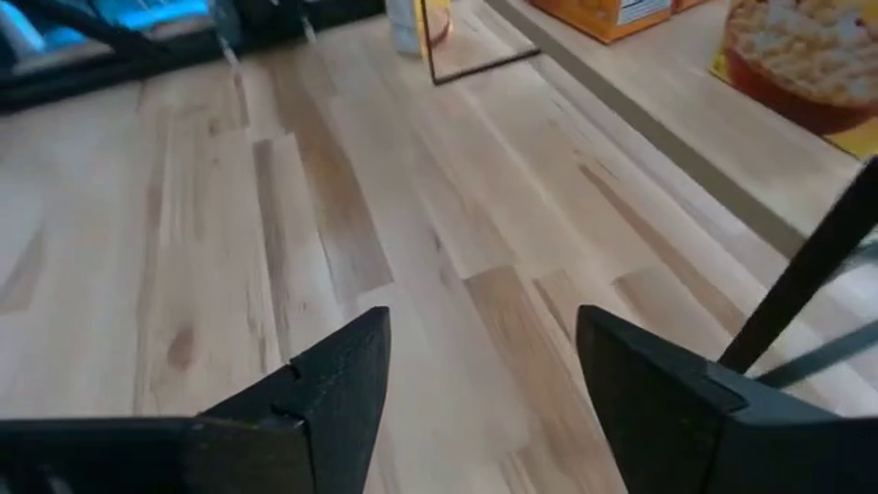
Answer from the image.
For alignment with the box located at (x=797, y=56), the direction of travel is right.
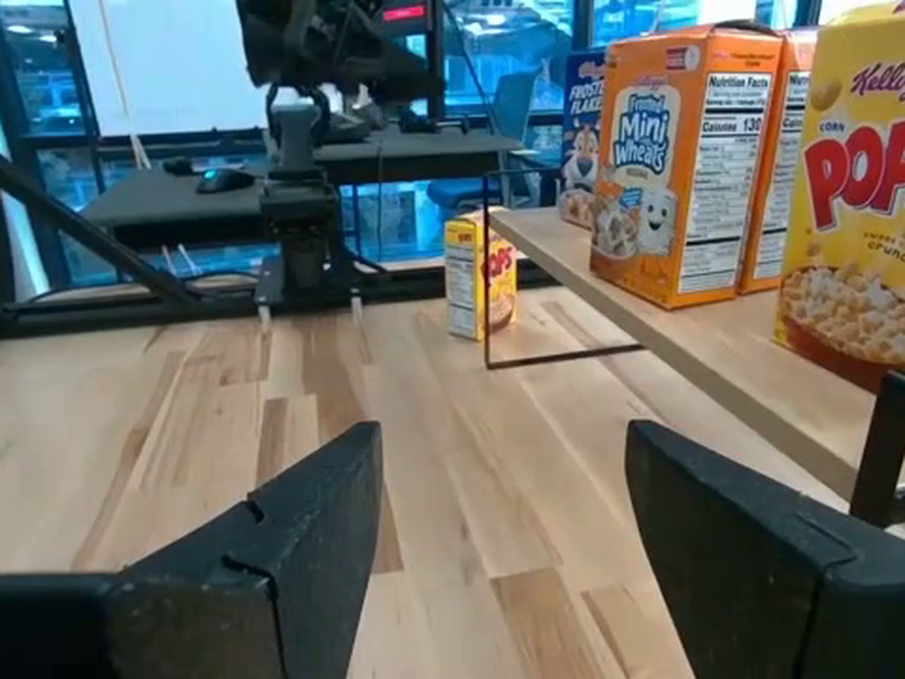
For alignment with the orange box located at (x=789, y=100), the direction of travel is right.
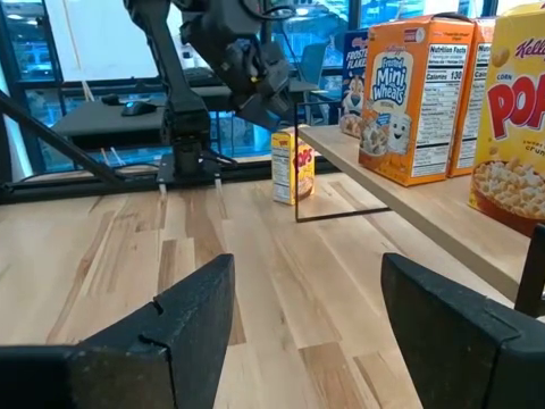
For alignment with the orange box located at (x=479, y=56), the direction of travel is right.
